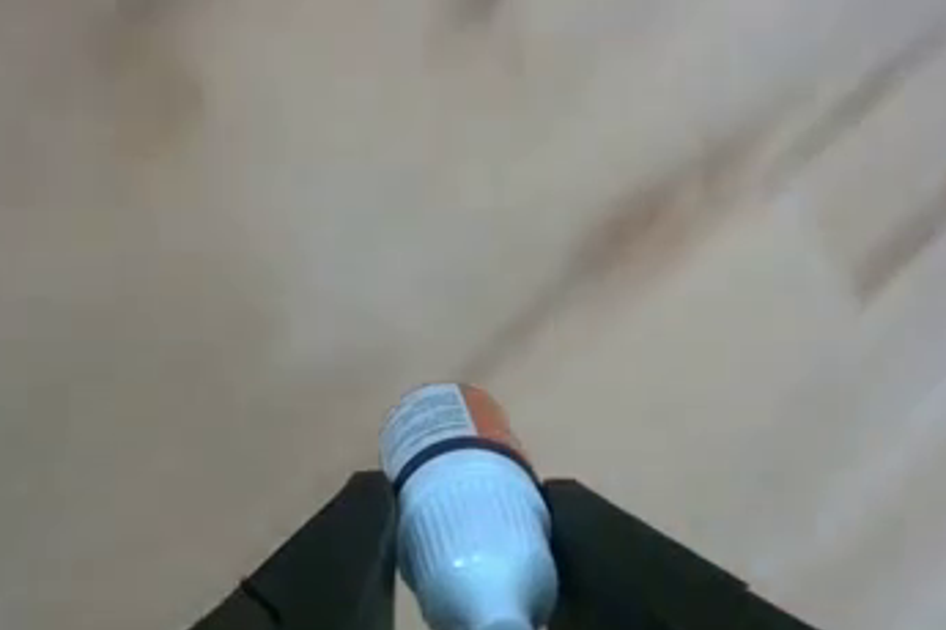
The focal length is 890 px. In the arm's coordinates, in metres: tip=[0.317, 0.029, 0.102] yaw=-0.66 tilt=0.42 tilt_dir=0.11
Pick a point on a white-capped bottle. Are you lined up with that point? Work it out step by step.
White-capped bottle: pixel (473, 546)
Going straight down, the gripper lands at: (299, 419)
Error right in the picture ~ -0.008 m (measured in the arm's xy plane; from this camera angle, the point appears right of the landing spot)
Error up in the picture ~ 0.002 m
Picture right, in the arm's axes = (cos(yaw), sin(yaw)) = (cos(-0.66), sin(-0.66)) = (0.790, -0.613)
Picture up, in the arm's axes = (-sin(yaw), cos(yaw)) = (0.613, 0.790)
Move = error right * picture right + error up * picture up = -0.008 * (0.790, -0.613) + 0.002 * (0.613, 0.790) = (-0.005, 0.006) m
Goal = tip + move = (0.317, 0.029) + (-0.005, 0.006) = (0.312, 0.035) m
Distance to move = sqrt((-0.005)**2 + 0.006**2) = 0.008 m
Lined up (within 0.02 m)? 0.008 < 0.02, so yes
